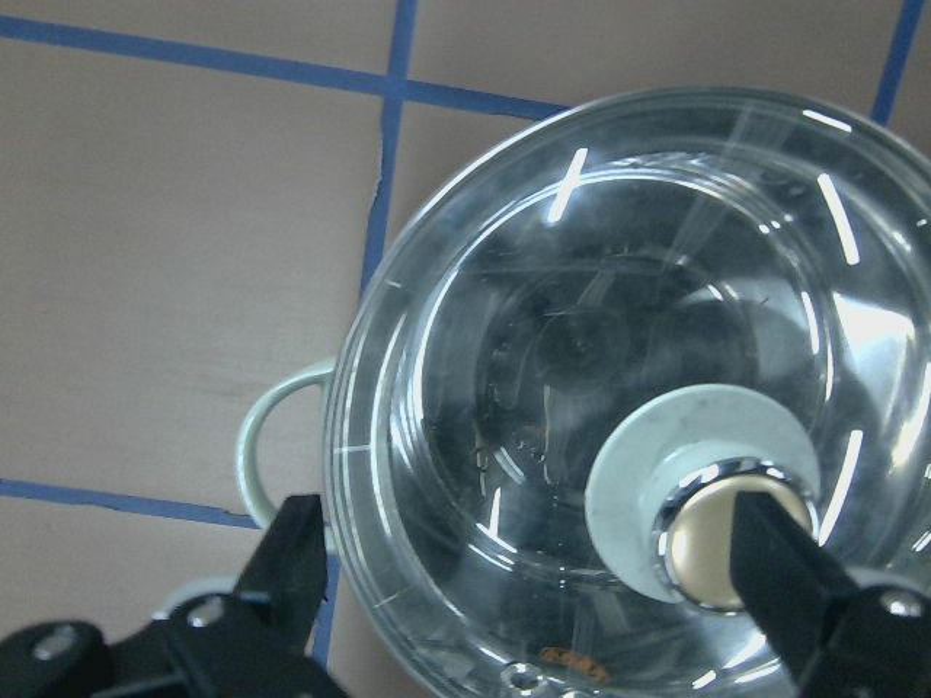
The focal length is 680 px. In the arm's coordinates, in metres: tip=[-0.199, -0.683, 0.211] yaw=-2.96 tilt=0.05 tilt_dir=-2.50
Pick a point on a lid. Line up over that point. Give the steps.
Lid: pixel (650, 246)
Where the gripper would land: (495, 364)
Gap right in the picture ≈ 0.071 m
Gap up in the picture ≈ 0.053 m
Picture right, in the arm's axes = (cos(yaw), sin(yaw)) = (cos(-2.96), sin(-2.96)) = (-0.984, -0.181)
Picture up, in the arm's axes = (-sin(yaw), cos(yaw)) = (0.181, -0.984)
Move = gap right × picture right + gap up × picture up = 0.071 × (-0.984, -0.181) + 0.053 × (0.181, -0.984) = (-0.060, -0.065) m
Target = tip + move = (-0.199, -0.683) + (-0.060, -0.065) = (-0.259, -0.748) m
Distance to move = √((-0.060)² + (-0.065)²) = 0.088 m
Already lined up (within 0.02 m)? 0.088 ≥ 0.02, so no
